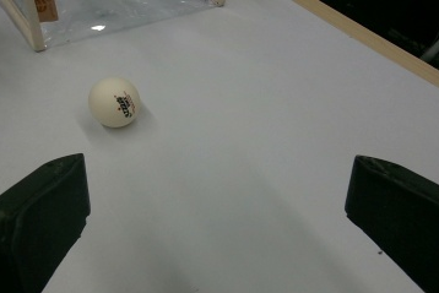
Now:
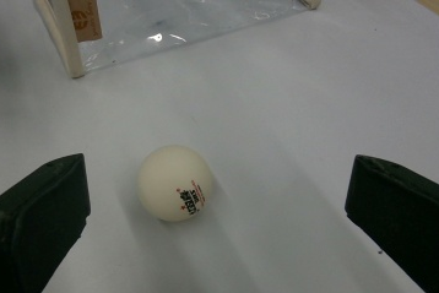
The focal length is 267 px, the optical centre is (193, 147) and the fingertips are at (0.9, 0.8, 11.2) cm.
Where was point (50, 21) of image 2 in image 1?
[14, 13]
